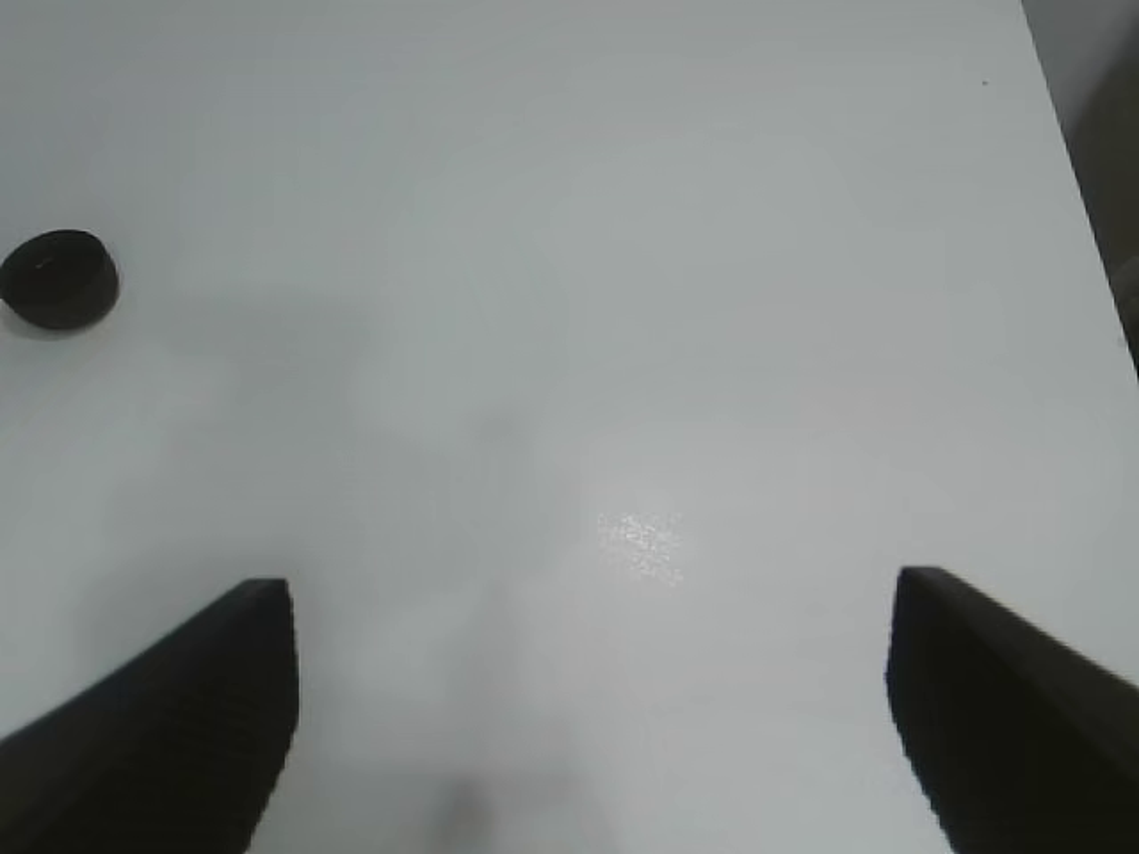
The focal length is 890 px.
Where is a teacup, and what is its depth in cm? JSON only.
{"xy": [63, 283], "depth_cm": 40.3}
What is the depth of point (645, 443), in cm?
39.2
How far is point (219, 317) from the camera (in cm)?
41.4
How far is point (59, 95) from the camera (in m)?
0.47
